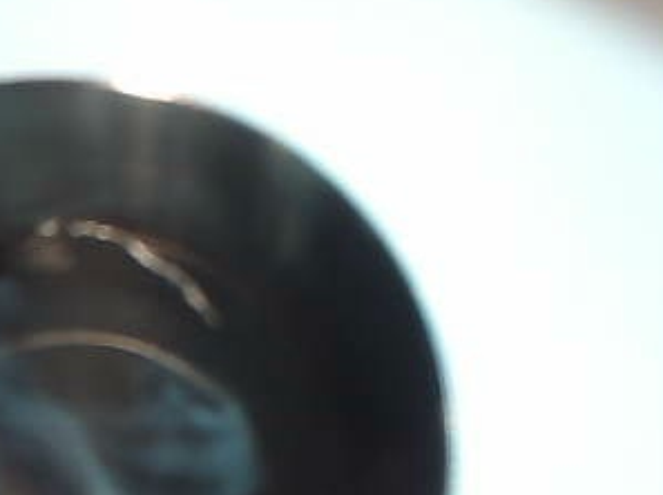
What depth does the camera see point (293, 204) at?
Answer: 22.0 cm
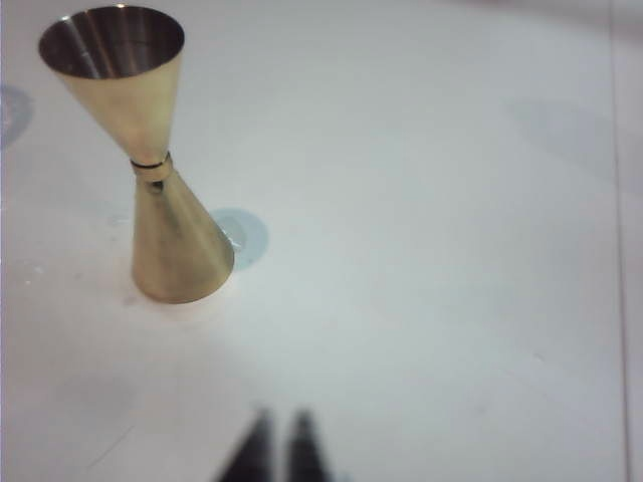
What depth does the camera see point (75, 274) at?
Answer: 23.7 cm
